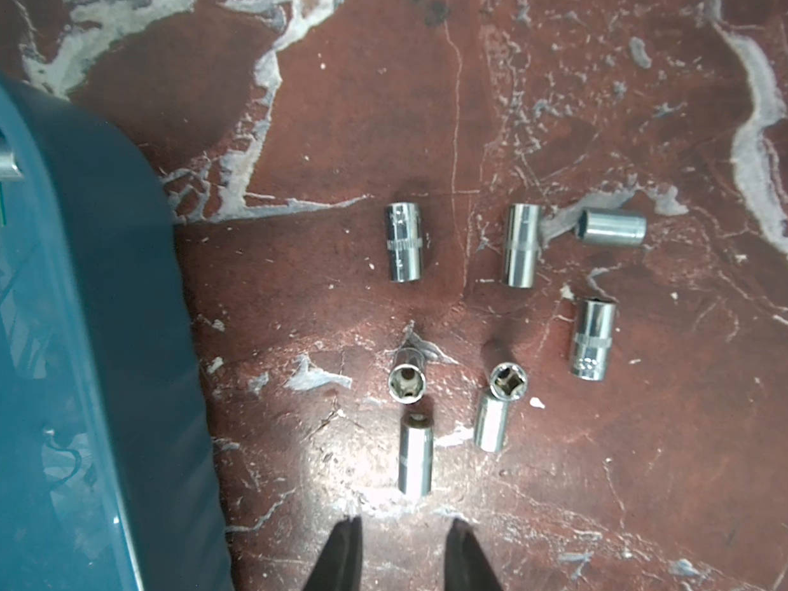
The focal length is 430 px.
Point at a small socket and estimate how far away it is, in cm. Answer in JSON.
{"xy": [406, 379], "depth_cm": 15.1}
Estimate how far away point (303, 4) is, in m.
0.145
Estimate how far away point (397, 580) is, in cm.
17.9
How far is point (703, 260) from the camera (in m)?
0.150
